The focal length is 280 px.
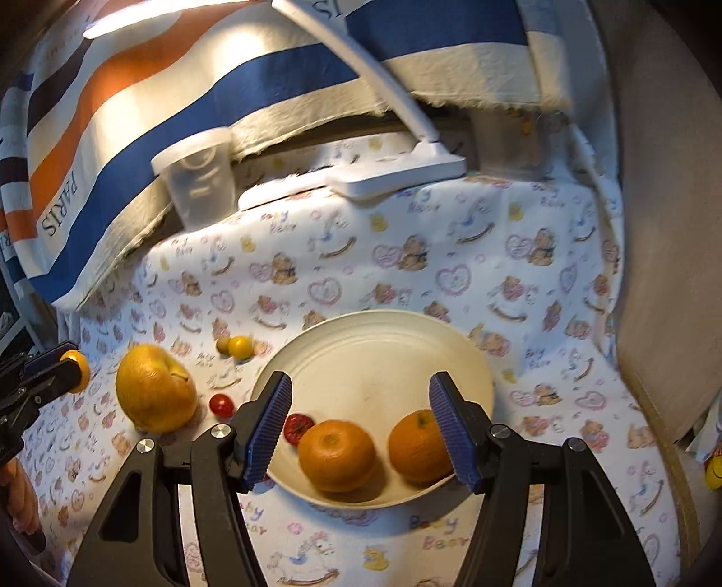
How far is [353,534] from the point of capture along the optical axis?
13.1cm

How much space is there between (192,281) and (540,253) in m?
0.39

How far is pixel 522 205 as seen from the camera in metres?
0.21

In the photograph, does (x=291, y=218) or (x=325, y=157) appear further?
(x=325, y=157)

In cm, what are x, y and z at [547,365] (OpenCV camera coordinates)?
(20.0, 6.5, 24.5)

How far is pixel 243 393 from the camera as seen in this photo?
252mm

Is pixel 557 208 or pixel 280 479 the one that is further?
pixel 557 208

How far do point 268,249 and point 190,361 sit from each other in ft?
0.62

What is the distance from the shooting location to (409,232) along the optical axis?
24.3 cm

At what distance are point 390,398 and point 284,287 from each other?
0.16m

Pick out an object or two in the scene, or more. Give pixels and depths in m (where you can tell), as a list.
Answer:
- cream plate [384, 343]: 0.265 m
- red fruit [299, 428]
- teddy-bear cloth [451, 271]: 0.262 m

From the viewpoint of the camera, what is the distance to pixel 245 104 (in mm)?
226

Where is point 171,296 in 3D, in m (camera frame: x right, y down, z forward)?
(-0.257, -0.011, 0.310)

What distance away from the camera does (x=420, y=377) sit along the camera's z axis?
226 millimetres

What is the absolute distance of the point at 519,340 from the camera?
9.63 inches

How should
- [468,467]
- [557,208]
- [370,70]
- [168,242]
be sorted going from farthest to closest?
[168,242], [557,208], [370,70], [468,467]

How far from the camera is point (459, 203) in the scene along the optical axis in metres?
0.22

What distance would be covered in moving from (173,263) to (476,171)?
0.36m
